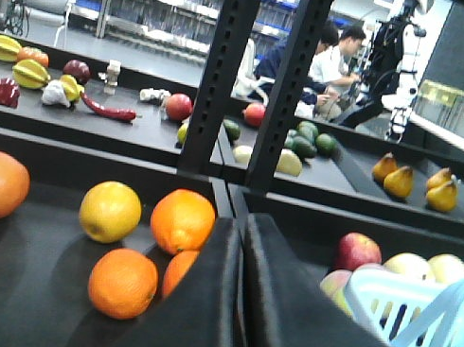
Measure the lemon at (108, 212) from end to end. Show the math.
True span ≈ 8.4 cm
Edge pixels: (87, 234), (132, 189)
Span in the image = √((132 − 87)² + (234 − 189)²) = 64 px
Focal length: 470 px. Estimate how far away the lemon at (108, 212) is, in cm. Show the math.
Distance = focal length × true span ÷ span in the image = 470 × 8.4 ÷ 64 = 61.7 cm
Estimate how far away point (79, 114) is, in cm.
115.5
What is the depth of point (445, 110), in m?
2.714
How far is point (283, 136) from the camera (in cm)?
83.9
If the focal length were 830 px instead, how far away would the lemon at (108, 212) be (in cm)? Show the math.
Distance = focal length × true span ÷ span in the image = 830 × 8.4 ÷ 64 = 108.9 cm
